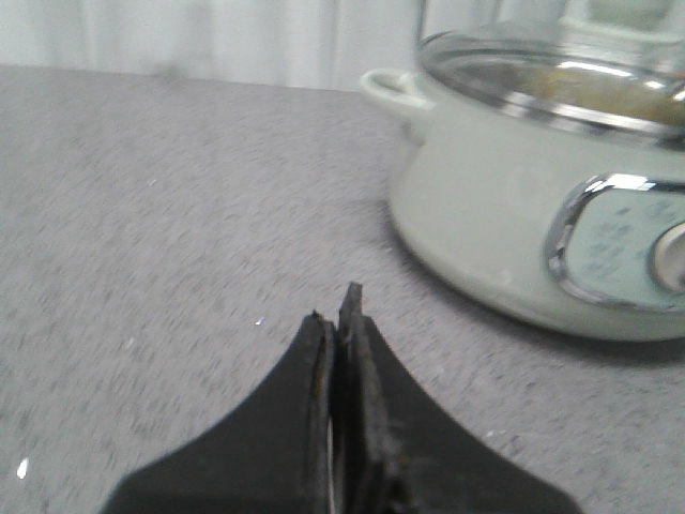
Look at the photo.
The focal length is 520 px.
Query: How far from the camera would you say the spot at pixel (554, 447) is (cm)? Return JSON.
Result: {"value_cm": 25}
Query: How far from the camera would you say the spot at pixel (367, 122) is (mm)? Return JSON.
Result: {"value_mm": 632}
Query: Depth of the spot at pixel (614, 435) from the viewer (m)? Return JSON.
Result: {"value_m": 0.26}
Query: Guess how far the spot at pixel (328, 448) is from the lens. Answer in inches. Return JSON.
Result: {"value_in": 3}
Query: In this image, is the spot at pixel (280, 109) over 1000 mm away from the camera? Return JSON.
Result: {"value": false}
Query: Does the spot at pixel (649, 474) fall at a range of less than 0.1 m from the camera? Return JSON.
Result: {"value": false}
